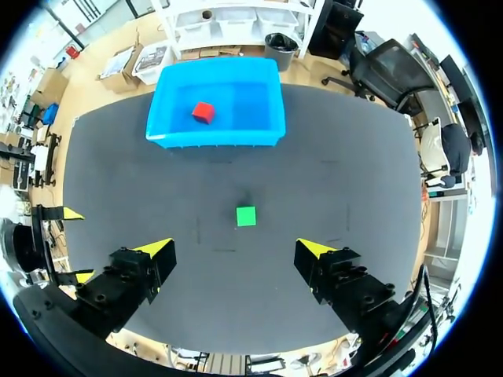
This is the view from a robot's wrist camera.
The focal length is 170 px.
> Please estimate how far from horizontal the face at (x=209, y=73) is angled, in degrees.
86
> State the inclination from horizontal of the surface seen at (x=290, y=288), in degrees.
0
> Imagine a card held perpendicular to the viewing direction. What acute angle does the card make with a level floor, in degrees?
5
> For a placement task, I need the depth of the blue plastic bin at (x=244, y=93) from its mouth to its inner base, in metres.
0.070
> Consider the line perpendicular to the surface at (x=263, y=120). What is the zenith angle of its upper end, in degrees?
3
